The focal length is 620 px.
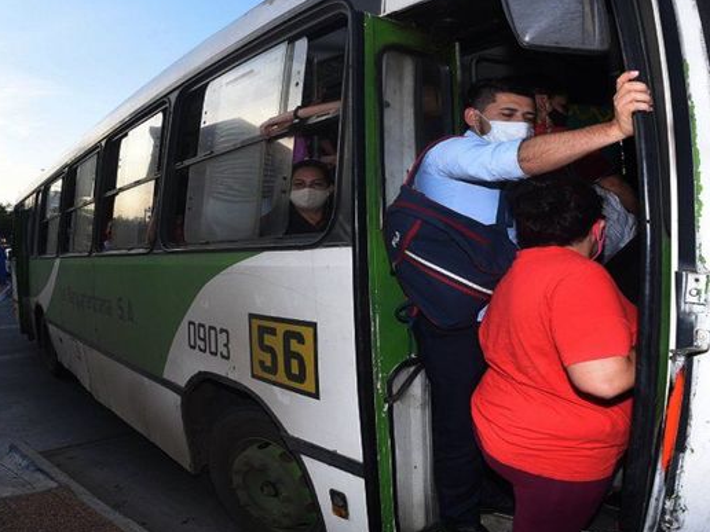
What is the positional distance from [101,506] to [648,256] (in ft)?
11.2

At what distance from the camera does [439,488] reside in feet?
7.85

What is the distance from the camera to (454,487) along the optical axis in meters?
2.34

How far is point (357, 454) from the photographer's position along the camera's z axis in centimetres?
228

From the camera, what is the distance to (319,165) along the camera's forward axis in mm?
2491

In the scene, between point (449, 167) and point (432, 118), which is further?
point (432, 118)

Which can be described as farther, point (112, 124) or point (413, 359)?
point (112, 124)

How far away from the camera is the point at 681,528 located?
165 centimetres

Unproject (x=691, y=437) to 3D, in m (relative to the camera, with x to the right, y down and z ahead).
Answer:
(0.90, 0.46, 1.61)

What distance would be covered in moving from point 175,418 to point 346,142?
83.0 inches

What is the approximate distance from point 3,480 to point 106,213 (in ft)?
6.56

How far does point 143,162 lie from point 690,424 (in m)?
3.44

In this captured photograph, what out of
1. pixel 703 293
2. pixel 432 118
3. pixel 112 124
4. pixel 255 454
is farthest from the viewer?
pixel 112 124

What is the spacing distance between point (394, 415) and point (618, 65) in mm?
1543

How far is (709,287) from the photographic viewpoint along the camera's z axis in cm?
157

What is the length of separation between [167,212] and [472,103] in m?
1.96

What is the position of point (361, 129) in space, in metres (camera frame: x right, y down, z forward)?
(0.02, -0.49, 2.23)

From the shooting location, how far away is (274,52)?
8.98 feet

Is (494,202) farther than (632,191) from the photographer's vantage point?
No

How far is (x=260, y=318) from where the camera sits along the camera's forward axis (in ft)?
8.83

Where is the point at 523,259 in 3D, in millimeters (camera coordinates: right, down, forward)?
(511, -21, 1858)

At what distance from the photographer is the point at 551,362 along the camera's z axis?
5.89 feet

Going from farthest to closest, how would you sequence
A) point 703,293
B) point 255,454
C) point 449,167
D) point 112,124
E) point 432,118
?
1. point 112,124
2. point 255,454
3. point 432,118
4. point 449,167
5. point 703,293
